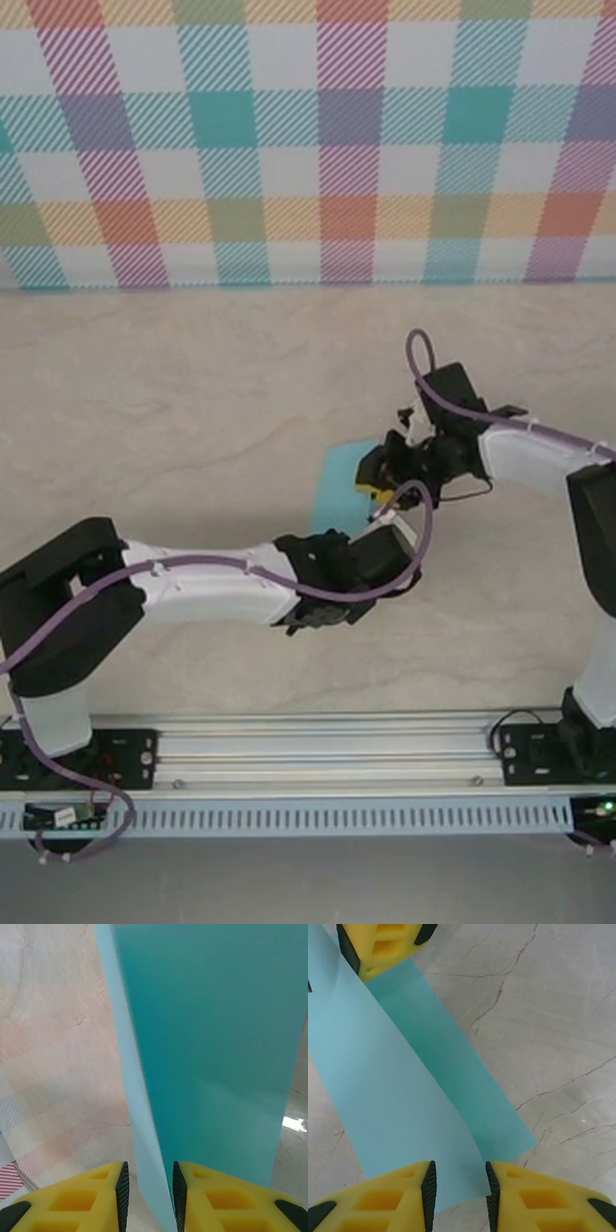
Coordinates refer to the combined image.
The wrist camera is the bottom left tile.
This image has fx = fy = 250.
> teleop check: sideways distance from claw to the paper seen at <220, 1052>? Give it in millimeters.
29 millimeters to the right
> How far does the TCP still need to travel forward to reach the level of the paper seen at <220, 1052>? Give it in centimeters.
3.2 centimeters
